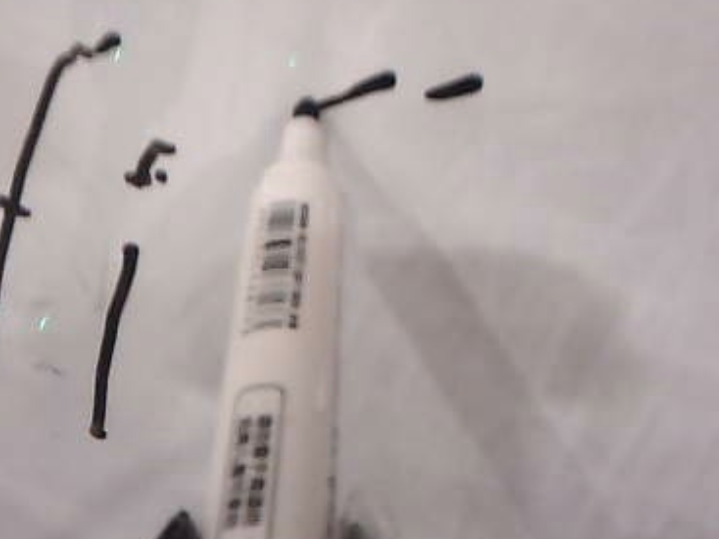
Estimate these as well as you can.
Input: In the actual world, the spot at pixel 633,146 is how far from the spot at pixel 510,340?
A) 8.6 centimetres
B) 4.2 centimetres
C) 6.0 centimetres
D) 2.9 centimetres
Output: B) 4.2 centimetres
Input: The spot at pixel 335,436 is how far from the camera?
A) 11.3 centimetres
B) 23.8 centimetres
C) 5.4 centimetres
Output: A) 11.3 centimetres
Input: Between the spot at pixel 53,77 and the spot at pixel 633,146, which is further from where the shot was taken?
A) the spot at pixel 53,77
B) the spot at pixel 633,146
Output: A) the spot at pixel 53,77
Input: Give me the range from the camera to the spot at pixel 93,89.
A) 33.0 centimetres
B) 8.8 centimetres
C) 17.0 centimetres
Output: C) 17.0 centimetres
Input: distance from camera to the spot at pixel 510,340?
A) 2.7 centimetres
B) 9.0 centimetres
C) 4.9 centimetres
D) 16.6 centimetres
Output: D) 16.6 centimetres
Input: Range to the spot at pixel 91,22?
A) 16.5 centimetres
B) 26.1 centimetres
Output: A) 16.5 centimetres
